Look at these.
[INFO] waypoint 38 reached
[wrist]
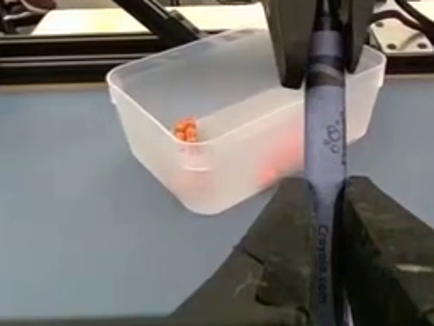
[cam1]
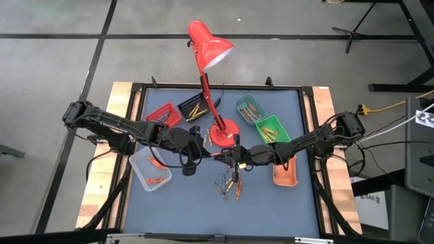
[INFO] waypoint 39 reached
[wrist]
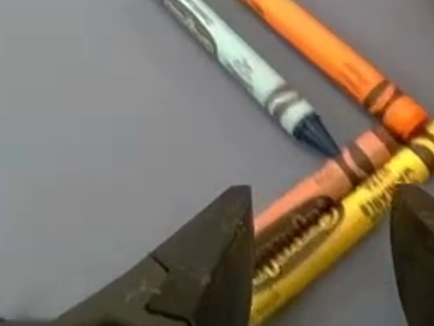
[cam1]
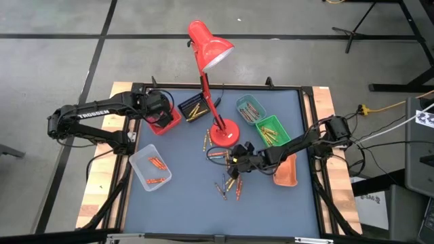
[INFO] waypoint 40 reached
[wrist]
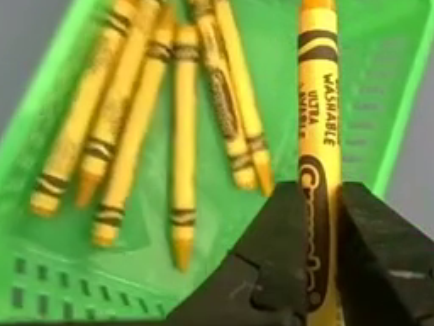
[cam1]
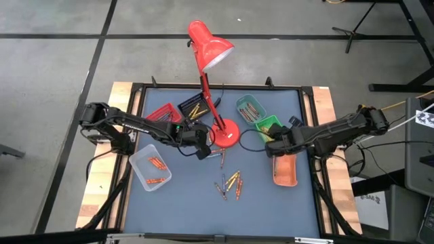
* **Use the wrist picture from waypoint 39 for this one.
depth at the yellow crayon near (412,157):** 118 millimetres.
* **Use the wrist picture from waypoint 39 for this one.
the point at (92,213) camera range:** 141 millimetres.
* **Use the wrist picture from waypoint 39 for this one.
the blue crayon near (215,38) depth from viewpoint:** 143 millimetres.
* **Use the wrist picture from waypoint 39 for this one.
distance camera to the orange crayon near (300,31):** 137 millimetres.
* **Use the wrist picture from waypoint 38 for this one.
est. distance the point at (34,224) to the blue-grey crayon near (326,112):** 318 millimetres.
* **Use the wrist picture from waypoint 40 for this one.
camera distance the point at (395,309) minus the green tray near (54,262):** -127 millimetres.
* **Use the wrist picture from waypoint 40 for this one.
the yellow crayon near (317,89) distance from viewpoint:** 104 millimetres.
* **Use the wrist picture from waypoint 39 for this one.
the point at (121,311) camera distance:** 64 millimetres.
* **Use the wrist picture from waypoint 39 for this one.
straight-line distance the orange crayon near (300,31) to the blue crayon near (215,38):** 22 millimetres.
